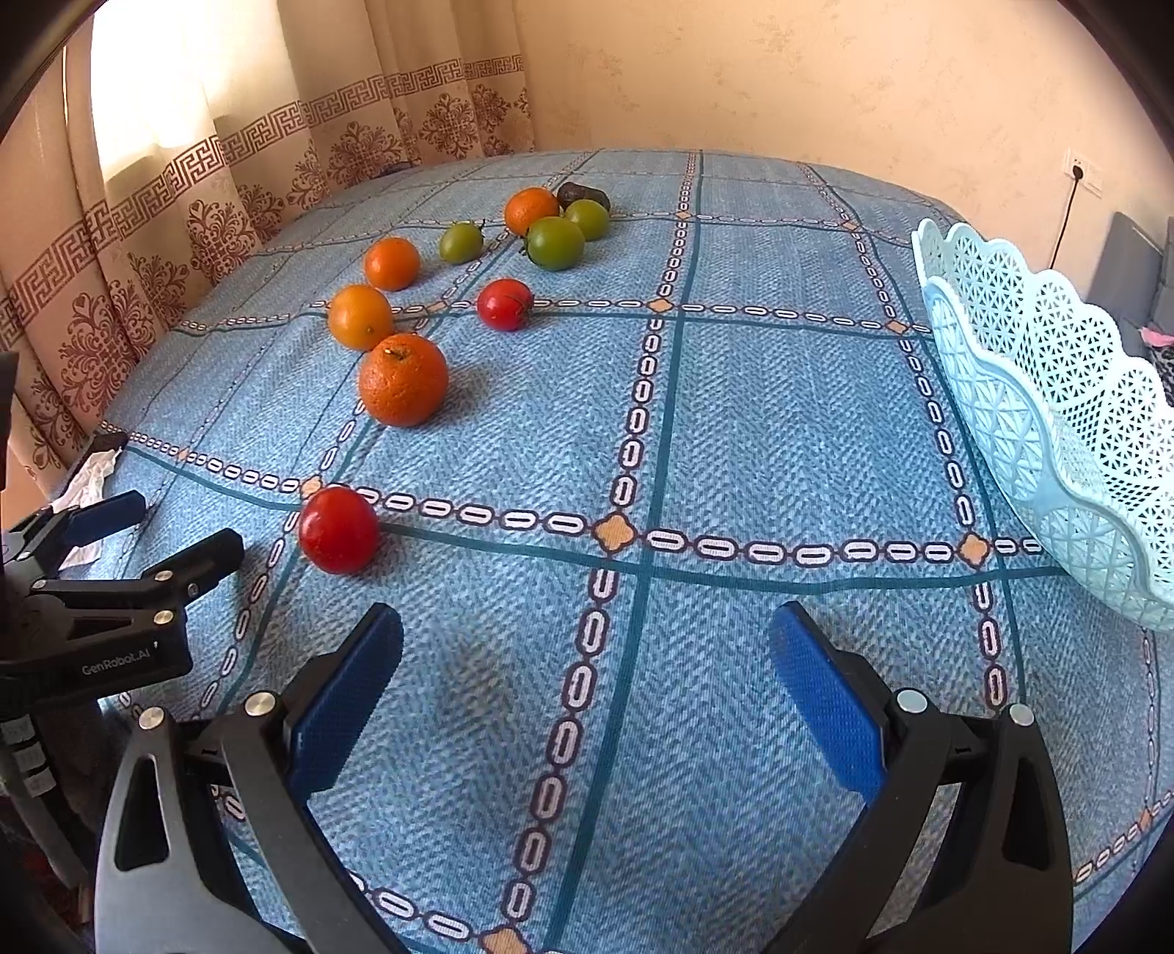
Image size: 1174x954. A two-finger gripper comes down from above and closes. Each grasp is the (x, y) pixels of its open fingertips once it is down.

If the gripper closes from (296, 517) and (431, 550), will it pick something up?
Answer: Yes

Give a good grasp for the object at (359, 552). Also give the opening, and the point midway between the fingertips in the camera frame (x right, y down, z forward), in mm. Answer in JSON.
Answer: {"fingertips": [[304, 595], [398, 490]], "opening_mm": 51, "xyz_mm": [-80, 21, 140]}

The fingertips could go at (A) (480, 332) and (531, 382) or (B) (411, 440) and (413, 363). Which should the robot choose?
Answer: B

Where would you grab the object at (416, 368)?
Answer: [[349, 425], [472, 363]]

